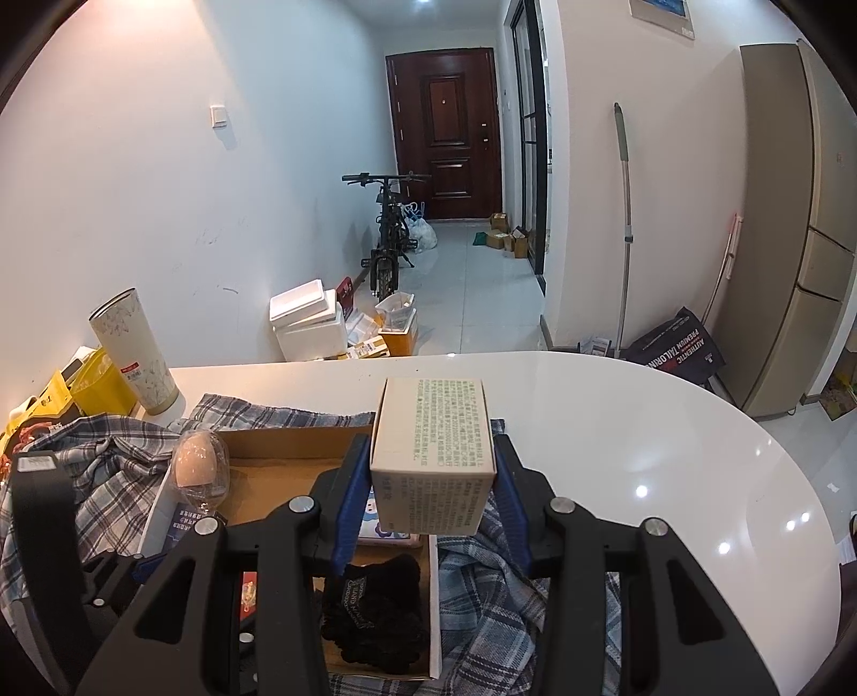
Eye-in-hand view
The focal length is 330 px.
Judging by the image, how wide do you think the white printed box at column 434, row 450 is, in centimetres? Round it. 4 centimetres
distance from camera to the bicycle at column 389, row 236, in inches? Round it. 89 inches
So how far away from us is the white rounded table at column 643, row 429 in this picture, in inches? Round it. 11 inches
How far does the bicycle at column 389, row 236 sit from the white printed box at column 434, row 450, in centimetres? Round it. 234 centimetres
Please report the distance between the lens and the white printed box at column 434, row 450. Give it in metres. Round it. 0.11 metres
